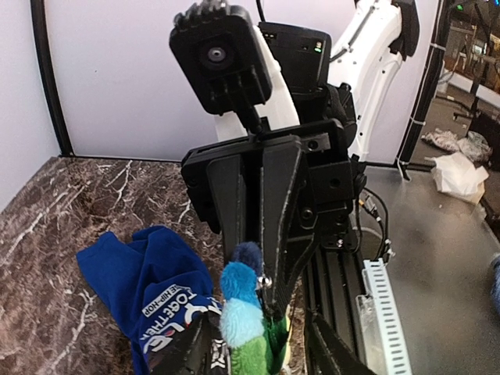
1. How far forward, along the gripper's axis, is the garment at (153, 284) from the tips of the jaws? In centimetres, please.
17.9 centimetres
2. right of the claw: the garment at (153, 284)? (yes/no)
no
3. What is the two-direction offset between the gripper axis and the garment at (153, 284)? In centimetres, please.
left 12.5 centimetres, then down 16.2 centimetres
